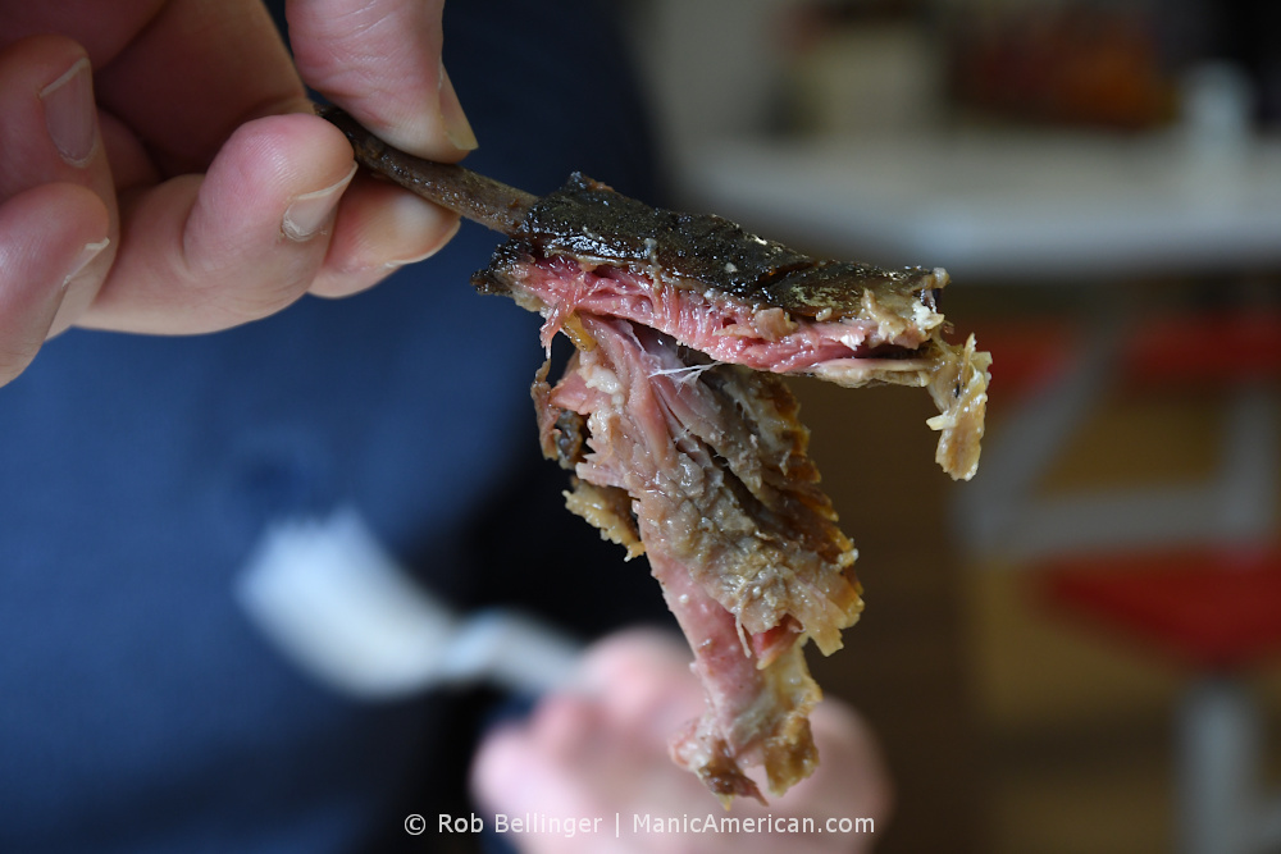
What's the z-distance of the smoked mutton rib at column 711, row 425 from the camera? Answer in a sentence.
The smoked mutton rib at column 711, row 425 is at a depth of 23.0 cm.

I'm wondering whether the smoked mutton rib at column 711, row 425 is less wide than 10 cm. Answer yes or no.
yes

